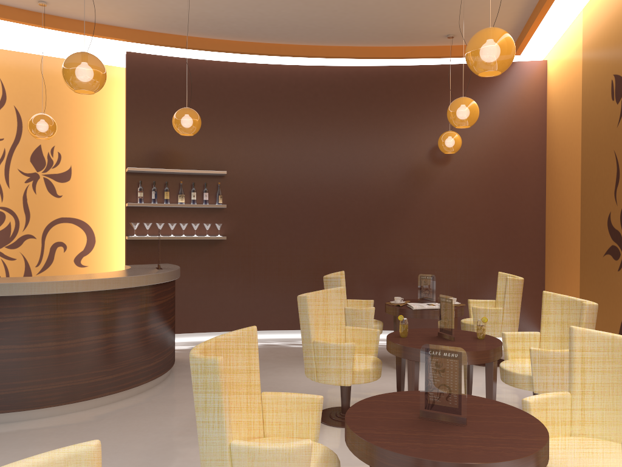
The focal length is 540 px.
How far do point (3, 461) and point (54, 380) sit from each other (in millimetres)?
858

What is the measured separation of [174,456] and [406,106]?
5.56m

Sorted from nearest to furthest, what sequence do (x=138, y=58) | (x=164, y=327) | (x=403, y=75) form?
1. (x=164, y=327)
2. (x=138, y=58)
3. (x=403, y=75)

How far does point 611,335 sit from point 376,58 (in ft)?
18.0

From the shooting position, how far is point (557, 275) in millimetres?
6655

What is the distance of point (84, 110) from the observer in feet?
24.3

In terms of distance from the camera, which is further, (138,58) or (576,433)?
(138,58)

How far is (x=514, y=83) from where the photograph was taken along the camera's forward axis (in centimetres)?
730

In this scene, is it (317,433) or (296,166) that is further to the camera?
(296,166)

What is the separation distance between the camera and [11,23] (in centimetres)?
624

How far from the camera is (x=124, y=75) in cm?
768

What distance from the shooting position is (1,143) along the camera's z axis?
272 inches

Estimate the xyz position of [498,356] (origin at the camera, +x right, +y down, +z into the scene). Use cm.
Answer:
(137, 89, 391)

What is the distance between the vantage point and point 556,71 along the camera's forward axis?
22.3 feet

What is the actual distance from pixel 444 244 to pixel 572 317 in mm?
3226

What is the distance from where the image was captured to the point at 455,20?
6.39m

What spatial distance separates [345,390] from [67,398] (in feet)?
7.39

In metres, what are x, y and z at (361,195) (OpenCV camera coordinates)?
(0.70, -0.53, 7.55)

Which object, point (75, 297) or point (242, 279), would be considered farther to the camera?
point (242, 279)

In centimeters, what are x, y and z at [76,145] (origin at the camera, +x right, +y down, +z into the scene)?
(-320, -120, 737)

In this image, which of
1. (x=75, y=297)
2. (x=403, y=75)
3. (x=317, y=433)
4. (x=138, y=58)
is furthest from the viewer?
(x=403, y=75)

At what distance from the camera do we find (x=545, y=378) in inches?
152

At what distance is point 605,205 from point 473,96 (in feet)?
9.60
